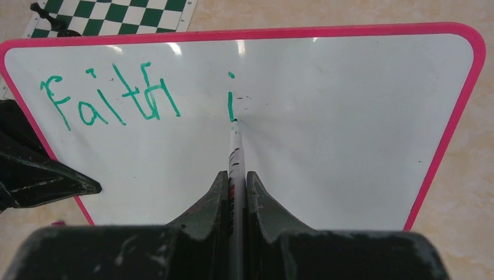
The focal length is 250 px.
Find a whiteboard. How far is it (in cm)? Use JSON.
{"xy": [347, 93], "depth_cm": 17.1}
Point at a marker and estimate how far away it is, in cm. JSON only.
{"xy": [239, 182], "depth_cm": 11.6}
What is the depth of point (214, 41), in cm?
16.7
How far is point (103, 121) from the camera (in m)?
0.215
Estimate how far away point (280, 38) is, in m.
0.159
